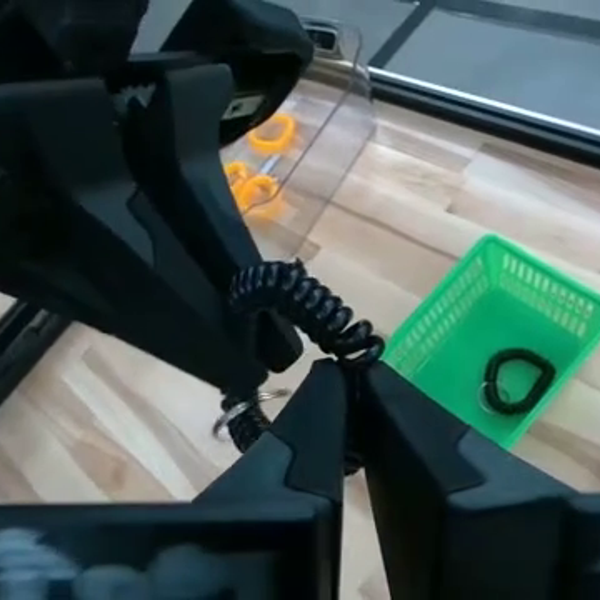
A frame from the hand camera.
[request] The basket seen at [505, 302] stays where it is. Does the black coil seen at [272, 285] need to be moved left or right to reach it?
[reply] Right
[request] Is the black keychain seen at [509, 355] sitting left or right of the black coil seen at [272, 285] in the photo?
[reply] Right
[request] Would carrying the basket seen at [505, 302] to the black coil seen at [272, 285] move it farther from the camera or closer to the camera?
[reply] Closer
